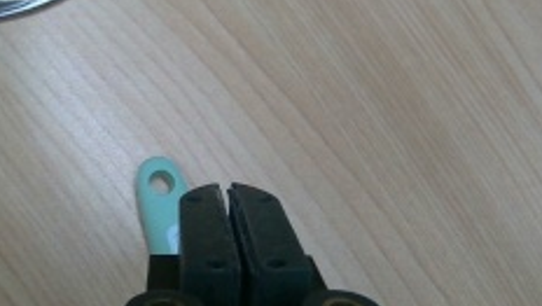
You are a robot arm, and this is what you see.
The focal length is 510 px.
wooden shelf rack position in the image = Not found.
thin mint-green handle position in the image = x=162, y=199
